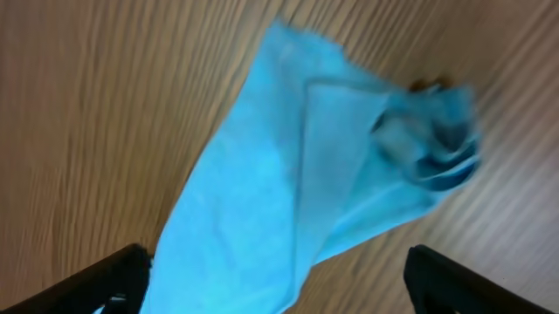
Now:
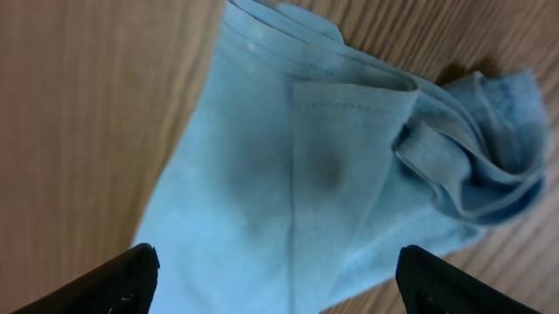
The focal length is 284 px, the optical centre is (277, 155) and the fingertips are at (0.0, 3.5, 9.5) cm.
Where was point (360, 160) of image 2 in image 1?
[348, 141]
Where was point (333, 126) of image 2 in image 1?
[333, 113]
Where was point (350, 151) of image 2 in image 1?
[342, 134]
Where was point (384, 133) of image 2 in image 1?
[365, 122]
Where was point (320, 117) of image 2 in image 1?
[325, 105]
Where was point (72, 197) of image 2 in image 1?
[133, 162]
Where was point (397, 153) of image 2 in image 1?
[374, 136]
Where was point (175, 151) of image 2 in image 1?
[218, 129]
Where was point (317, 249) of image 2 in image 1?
[314, 213]
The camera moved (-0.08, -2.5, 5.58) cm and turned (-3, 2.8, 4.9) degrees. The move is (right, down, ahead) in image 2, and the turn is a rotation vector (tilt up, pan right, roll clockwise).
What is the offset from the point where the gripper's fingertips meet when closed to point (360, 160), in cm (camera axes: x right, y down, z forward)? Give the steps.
Same point in image 1: (348, 141)
Lens distortion: small
With the camera's turn undone = (348, 141) rotated by (3, -2.8, -4.9) degrees = (332, 121)
Shift in y = 121 - 160 = -39 px
Pixels from centre = 121 - 155 = -34 px
Depth = (focal length × move down - pixels from centre × move ahead) / shift = (284 × (-2.5) - (-34) × 5.58) / (-39) = (-710 - (-189.72)) / (-39) = -520.28 / (-39) = 13.3 cm
Right of the camera = (x - centre x) × depth / focal length = (360 - 277) × 13.3 / 284 = 3.9 cm
Down from the camera = (y - centre y) × depth / focal length = (160 - 155) × 13.3 / 284 = 0.2 cm
Offset = (right, down, depth) - fingertips = (3.9, 0.2, 13.3) - (0.0, 3.5, 9.5) = (3.9, -3.3, 3.8) cm
Would the fingertips close on that exact spot? no
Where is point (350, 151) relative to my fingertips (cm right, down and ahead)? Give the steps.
Same point in image 1: (342, 134)
Lens distortion: small
With the camera's turn undone = (342, 134) rotated by (3, -2.8, -4.9) degrees = (325, 114)
Shift in y = 114 - 151 = -37 px
Pixels from centre = 114 - 155 = -41 px
Depth = (focal length × move down - pixels from centre × move ahead) / shift = (284 × (-2.5) - (-41) × 5.58) / (-37) = (-710 - (-228.78)) / (-37) = -481.22 / (-37) = 13.0 cm
Right of the camera = (x - centre x) × depth / focal length = (350 - 277) × 13.0 / 284 = 3.3 cm
Down from the camera = (y - centre y) × depth / focal length = (151 - 155) × 13.0 / 284 = -0.2 cm
Offset = (right, down, depth) - fingertips = (3.3, -0.2, 13.0) - (0.0, 3.5, 9.5) = (3.3, -3.7, 3.5) cm
Would the fingertips close on that exact spot? no
